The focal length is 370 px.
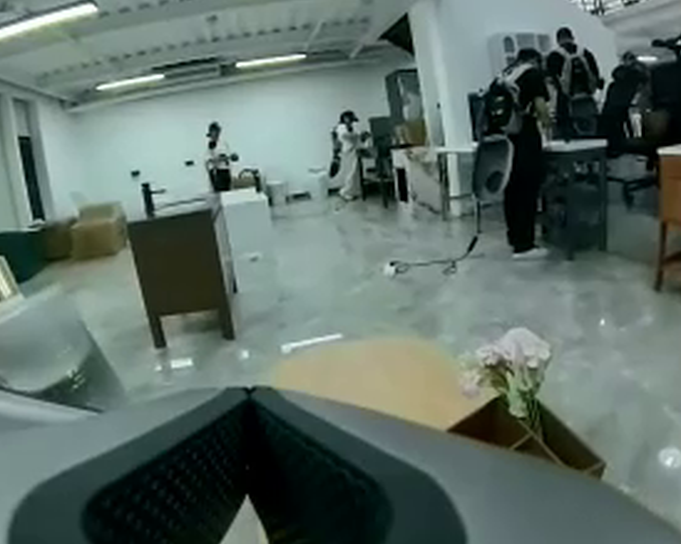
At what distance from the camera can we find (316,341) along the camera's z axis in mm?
1975

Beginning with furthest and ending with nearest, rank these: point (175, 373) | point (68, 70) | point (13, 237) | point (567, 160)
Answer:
point (68, 70) → point (13, 237) → point (567, 160) → point (175, 373)

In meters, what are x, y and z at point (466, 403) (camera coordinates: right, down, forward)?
(0.252, 0.262, 0.753)

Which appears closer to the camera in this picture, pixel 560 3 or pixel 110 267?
pixel 110 267

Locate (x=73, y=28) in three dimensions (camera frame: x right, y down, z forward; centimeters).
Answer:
(-280.1, -260.0, 281.3)

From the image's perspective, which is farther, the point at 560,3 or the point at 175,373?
the point at 560,3

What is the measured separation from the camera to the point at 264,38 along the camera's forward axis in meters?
4.249

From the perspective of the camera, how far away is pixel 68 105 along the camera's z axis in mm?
3890

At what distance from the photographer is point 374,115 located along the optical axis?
513.6cm

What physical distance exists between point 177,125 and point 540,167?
13.788 feet

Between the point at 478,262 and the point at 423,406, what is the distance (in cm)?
221.7

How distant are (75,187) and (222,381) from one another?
423.3 cm

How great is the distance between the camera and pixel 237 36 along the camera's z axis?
13.541 ft

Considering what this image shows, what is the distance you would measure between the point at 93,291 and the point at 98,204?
207.3cm

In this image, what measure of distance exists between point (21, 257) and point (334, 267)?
11.223ft

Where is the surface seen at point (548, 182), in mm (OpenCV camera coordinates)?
(1641, -639, 2817)

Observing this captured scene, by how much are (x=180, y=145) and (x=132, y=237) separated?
3.332m

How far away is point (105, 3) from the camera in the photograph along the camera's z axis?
2634 mm

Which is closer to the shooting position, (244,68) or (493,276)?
(493,276)

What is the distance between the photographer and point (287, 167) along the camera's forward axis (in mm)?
4929

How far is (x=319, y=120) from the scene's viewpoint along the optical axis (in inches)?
193.96

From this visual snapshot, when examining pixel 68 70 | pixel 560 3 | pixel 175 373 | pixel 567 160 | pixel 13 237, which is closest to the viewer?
pixel 175 373

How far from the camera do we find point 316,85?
4.791 m
